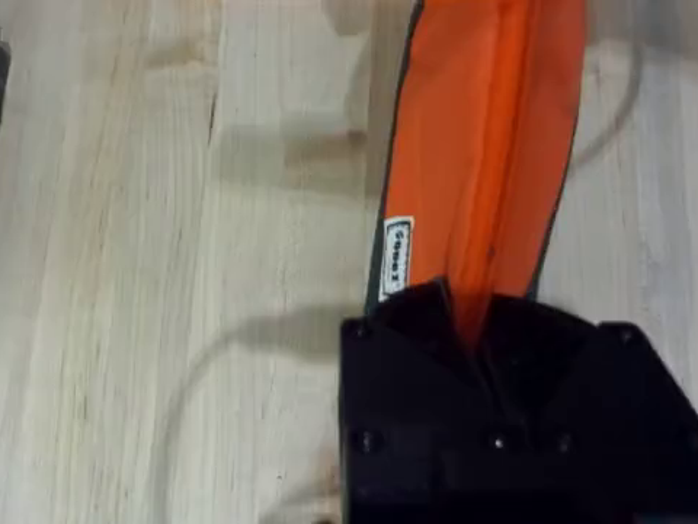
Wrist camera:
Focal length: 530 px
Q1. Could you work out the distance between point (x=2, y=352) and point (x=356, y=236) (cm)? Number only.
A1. 21.1

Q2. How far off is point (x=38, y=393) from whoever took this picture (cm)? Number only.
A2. 28.6

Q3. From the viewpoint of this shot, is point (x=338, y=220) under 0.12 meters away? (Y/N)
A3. N

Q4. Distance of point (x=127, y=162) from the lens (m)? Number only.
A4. 0.308

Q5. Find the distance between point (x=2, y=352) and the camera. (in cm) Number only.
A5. 29.3

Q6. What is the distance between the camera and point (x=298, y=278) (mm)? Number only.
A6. 283

